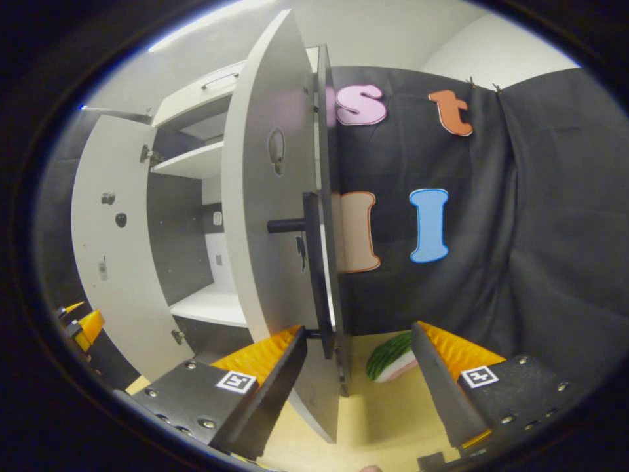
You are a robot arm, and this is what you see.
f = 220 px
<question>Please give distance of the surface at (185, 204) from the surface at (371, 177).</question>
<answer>Roughly 63.3 centimeters.</answer>
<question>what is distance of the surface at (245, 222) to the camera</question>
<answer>Roughly 10.8 centimeters.</answer>
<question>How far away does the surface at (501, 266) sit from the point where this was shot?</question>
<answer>Roughly 57.2 centimeters.</answer>
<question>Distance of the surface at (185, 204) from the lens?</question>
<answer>Roughly 59.3 centimeters.</answer>
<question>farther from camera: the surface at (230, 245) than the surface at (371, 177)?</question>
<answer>No.</answer>
